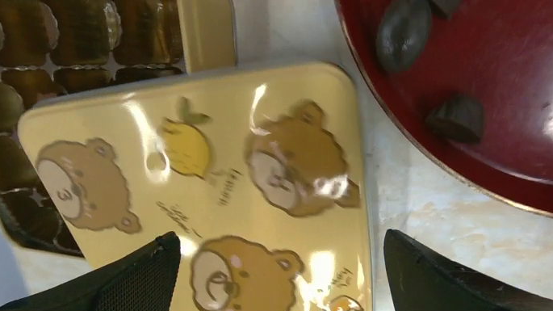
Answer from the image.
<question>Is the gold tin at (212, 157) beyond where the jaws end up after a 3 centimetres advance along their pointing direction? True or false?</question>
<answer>true</answer>
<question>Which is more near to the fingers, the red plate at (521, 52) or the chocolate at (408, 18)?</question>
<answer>the chocolate</answer>
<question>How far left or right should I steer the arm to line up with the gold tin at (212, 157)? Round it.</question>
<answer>left by 4 centimetres</answer>
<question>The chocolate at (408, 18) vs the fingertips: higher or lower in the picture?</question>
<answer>higher</answer>
